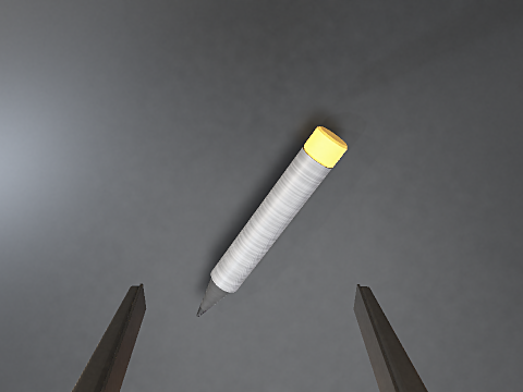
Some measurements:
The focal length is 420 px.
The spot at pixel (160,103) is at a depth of 18 centimeters.
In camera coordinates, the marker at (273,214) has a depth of 19 centimeters.
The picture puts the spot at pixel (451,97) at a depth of 19 centimeters.
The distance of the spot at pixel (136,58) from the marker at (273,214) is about 9 centimeters.
